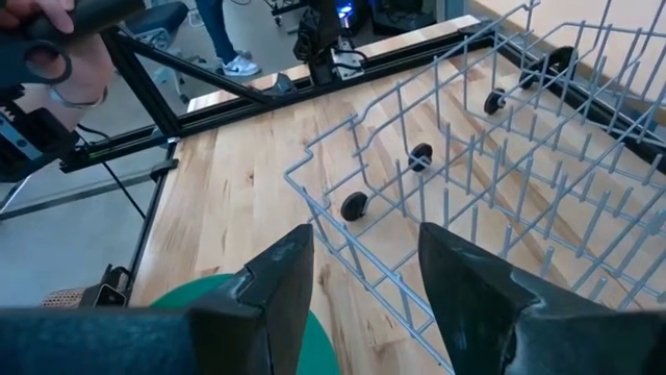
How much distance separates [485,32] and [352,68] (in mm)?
301

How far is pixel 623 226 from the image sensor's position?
1.253ft

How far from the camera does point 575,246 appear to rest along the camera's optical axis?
37.8cm

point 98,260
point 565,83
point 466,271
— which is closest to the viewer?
point 466,271

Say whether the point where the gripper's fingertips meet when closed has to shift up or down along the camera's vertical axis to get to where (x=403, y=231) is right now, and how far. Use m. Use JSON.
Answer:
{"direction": "down", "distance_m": 0.043}

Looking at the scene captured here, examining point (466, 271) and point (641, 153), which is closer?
point (466, 271)

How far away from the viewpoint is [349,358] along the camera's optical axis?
1.154 ft

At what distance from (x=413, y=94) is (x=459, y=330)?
0.643 metres

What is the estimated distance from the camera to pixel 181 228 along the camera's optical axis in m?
0.557

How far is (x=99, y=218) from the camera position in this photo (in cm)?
188.7

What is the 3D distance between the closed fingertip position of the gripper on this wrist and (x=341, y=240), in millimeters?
357

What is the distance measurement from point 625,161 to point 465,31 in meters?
0.467

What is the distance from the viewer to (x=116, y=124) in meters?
2.726

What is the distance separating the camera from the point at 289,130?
0.689 m

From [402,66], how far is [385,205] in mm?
402

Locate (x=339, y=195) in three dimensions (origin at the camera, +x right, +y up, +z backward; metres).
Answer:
(0.011, -0.015, -0.523)

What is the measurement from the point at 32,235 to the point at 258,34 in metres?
2.390

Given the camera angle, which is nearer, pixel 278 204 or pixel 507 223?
pixel 507 223

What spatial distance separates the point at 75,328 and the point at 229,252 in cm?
48.6

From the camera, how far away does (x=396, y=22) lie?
2.560m

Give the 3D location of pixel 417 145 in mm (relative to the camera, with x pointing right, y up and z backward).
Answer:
(131, 61, -516)

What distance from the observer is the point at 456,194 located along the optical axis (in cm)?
47.1

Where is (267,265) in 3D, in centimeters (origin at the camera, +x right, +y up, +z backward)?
(-1.5, -1.8, -7.6)

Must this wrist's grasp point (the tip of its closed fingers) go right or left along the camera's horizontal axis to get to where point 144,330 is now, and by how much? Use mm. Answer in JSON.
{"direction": "left", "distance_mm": 30}

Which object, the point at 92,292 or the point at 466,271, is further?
the point at 92,292

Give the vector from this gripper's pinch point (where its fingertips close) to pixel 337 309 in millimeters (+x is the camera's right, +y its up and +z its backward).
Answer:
(-4, -126, -284)

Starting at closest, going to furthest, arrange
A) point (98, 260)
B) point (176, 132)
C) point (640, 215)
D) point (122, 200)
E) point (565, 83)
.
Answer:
point (640, 215)
point (565, 83)
point (176, 132)
point (98, 260)
point (122, 200)
